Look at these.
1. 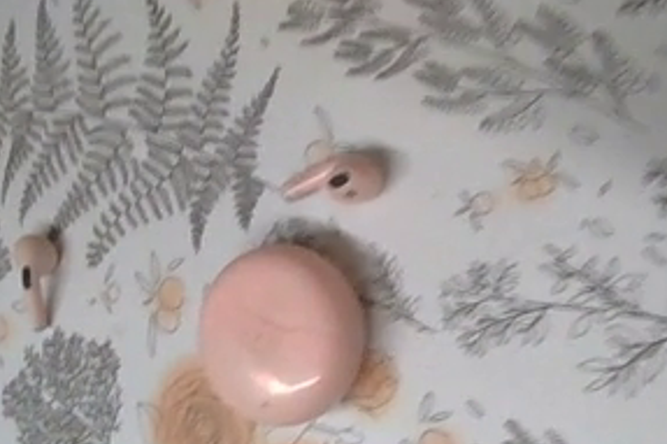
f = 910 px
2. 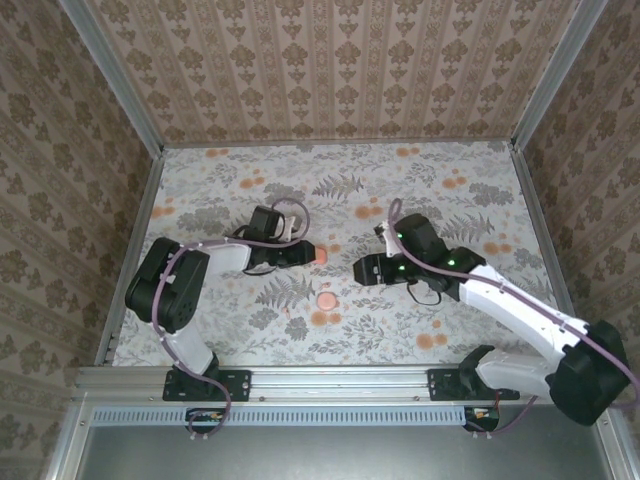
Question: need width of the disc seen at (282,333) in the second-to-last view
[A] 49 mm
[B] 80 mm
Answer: [A]

